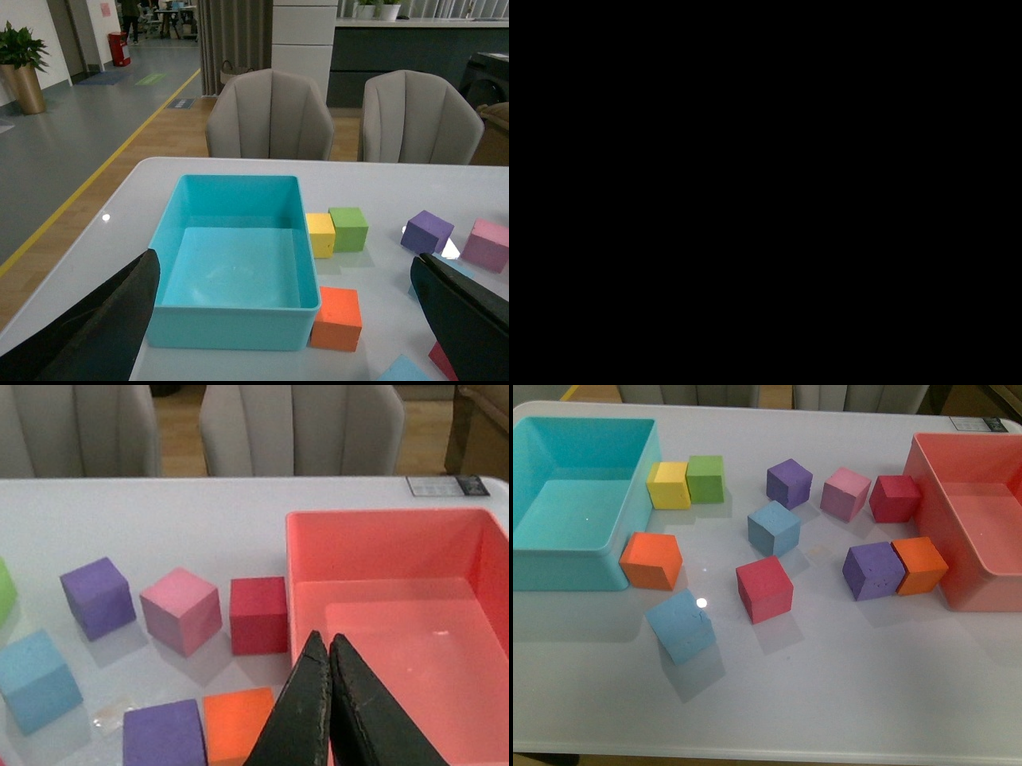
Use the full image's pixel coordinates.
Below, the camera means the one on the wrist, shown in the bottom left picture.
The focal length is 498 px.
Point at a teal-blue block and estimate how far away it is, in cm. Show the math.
Position in the image: (33, 680)
Endpoints: (14, 641), (54, 719)
Apparent size = √((54 − 14)² + (719 − 641)²) = 88 px
True size ≈ 8.4 cm
Distance = focal length × true size ÷ apparent size = 498 × 8.4 ÷ 88 = 47.5 cm
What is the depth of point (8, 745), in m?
0.457
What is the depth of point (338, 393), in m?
1.107
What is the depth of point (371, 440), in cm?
111.5
